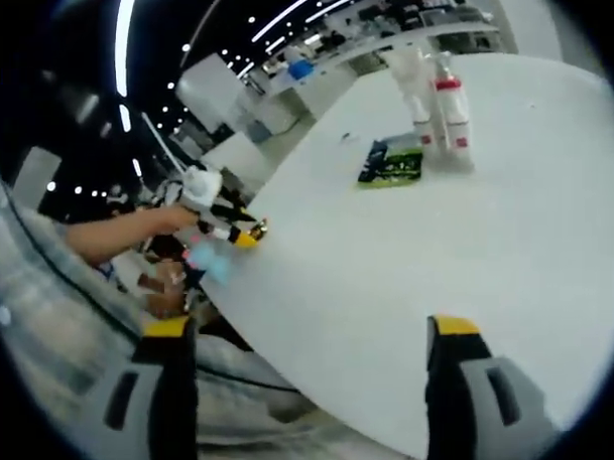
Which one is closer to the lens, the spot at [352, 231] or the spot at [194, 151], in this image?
The spot at [352, 231]
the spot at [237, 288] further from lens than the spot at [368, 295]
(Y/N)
Y
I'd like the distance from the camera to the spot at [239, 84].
356.3 cm
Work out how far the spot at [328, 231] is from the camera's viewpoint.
33.6 cm
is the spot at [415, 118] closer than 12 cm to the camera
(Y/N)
N
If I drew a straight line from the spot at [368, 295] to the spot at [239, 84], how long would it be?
486.5 cm
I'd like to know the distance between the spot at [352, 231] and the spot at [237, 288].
24.4 cm
